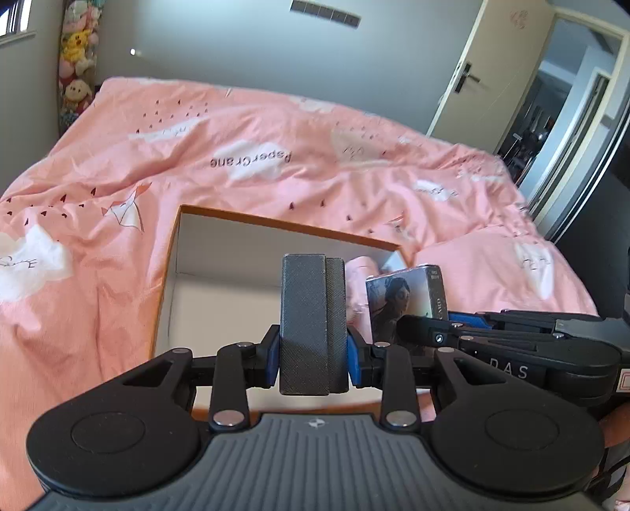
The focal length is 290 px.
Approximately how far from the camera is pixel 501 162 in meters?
1.176

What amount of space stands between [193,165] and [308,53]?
1.426m

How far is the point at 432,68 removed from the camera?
5.081 feet

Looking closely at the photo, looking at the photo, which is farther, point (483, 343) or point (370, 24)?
point (370, 24)

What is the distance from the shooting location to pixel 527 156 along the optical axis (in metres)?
3.298

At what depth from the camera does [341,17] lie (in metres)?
1.304

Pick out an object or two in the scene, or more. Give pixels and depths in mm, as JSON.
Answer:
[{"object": "pink duvet", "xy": [256, 157], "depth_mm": 587}, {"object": "door", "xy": [465, 75], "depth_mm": 1513}, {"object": "open orange box", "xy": [276, 226], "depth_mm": 345}, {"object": "dark grey textured box", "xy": [311, 315], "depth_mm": 139}]

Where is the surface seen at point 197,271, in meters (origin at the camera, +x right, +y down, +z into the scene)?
(-0.159, 0.009, 0.373)

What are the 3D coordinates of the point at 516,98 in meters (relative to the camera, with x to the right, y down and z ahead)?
(1.600, -1.324, 1.662)

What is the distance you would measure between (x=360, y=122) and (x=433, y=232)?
0.566m

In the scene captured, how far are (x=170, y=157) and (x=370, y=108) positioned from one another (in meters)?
1.635

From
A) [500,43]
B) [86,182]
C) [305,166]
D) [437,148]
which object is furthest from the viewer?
[500,43]

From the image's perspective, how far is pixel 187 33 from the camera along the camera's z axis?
1201 millimetres

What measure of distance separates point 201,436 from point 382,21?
205.0 centimetres

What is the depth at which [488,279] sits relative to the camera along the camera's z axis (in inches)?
17.68

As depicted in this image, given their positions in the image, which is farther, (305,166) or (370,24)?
(370,24)

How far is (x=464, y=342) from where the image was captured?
0.133 m

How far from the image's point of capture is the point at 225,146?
22.97 inches
